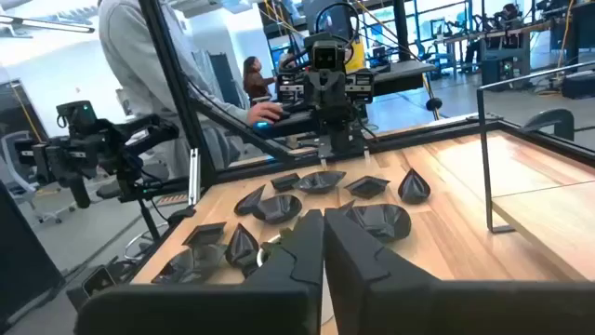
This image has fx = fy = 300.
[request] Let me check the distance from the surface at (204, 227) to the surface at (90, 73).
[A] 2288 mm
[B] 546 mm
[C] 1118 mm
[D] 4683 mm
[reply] D
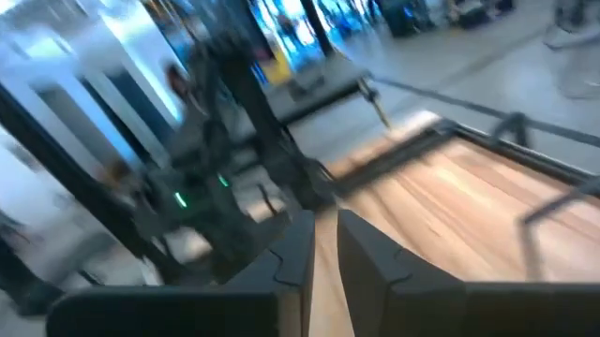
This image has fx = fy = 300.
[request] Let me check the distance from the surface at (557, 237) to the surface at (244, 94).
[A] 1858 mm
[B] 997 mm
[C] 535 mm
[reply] C
